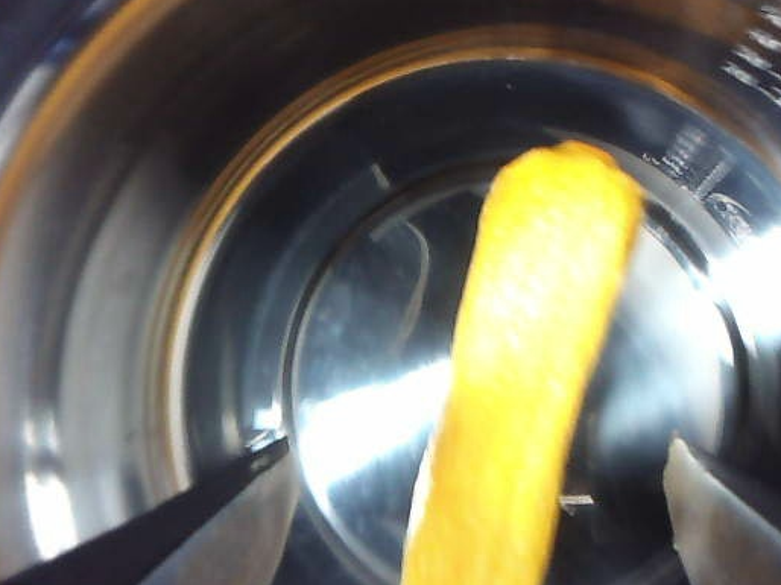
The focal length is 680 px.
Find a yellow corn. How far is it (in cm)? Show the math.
Location: (523, 400)
Opposite edges: (447, 401), (574, 432)
Span in pixels = √((574 − 447)² + (432 − 401)²) = 131 px
Physical span ≈ 2.9 cm
Distance = focal length × physical span / span in pixels = 680 × 2.9 / 131 = 15.1 cm
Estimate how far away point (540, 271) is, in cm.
15.2
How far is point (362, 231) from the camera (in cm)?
21.7
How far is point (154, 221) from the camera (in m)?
0.166
